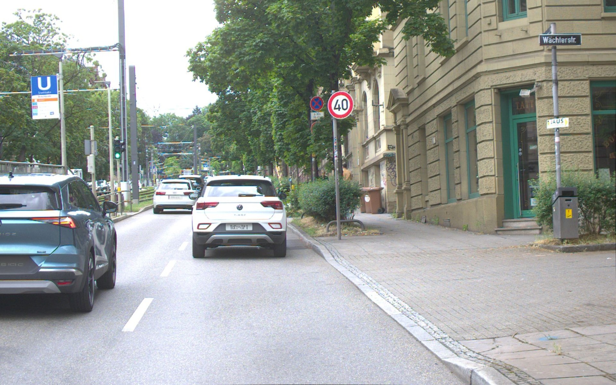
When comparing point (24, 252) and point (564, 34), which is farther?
point (564, 34)

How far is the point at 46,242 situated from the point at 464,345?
429cm

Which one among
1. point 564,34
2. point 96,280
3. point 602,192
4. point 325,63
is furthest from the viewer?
point 325,63

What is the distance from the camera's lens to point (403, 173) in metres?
38.5

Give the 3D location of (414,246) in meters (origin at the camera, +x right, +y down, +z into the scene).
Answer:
(2.11, 1.11, 21.36)

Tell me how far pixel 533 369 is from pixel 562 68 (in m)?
11.6

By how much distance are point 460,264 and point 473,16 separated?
10.4m

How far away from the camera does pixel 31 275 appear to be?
36.2 feet

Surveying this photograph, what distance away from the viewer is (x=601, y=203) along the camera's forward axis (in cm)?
1884

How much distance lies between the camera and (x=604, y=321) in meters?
10.4

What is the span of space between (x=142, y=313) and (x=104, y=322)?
2.53 ft

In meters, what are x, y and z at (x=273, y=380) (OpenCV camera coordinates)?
(-0.24, 1.46, 8.37)

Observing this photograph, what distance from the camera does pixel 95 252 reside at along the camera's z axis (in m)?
12.0

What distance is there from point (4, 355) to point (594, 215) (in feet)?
40.2

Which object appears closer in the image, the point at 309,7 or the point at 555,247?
the point at 555,247

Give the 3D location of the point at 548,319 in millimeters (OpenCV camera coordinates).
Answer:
(2376, 1279, 10786)

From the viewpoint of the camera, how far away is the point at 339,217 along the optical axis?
27.3 m

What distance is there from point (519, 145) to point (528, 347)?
582 inches

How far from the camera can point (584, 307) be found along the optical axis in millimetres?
11503

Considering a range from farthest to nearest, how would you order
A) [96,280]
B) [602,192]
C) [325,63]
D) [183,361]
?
[325,63] → [602,192] → [96,280] → [183,361]

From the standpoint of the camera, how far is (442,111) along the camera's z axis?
96.0 ft

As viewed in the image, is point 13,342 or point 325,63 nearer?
point 13,342

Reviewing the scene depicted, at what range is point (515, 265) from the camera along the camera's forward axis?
16788 millimetres
